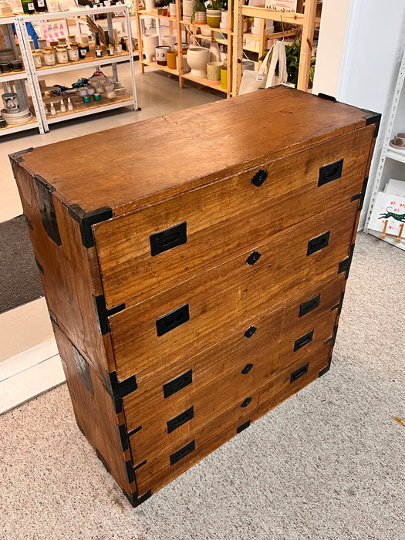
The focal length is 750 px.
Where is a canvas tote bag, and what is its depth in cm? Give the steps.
Location: (266, 71)
Edges: (239, 95), (285, 52)
Size in pixels = √((285 − 239)² + (95 − 52)²) = 63 px
Actual size ≈ 33.5 cm
Distance = focal length × actual size / size in pixels = 750 × 33.5 / 63 = 398.8 cm
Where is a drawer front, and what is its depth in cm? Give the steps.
Location: (226, 216)
Edges: (101, 271), (367, 153)
Size in pixels = √((367 − 101)² + (271 − 153)²) = 291 px
Actual size ≈ 86.9 cm
Distance = focal length × actual size / size in pixels = 750 × 86.9 / 291 = 224.0 cm
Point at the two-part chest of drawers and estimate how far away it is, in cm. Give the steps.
Location: (196, 269)
Edges: (97, 451), (291, 90)
Size in pixels = √((291 − 97)² + (451 − 90)²) = 410 px
Actual size ≈ 128.4 cm
Distance = focal length × actual size / size in pixels = 750 × 128.4 / 410 = 234.9 cm
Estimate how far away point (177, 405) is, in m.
2.466
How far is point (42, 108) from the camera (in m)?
5.301
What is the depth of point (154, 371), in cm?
232.5
